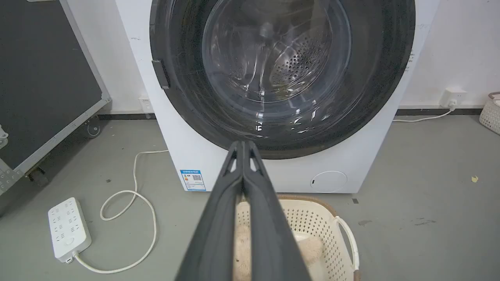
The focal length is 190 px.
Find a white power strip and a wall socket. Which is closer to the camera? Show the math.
White power strip: pixel (72, 240), depth: about 57.5 cm
Wall socket: pixel (454, 93), depth: about 90.5 cm
Depths: 57.5 < 90.5
Closer: white power strip
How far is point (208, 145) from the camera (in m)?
0.55
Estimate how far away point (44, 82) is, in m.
0.75
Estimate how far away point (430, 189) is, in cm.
66.4
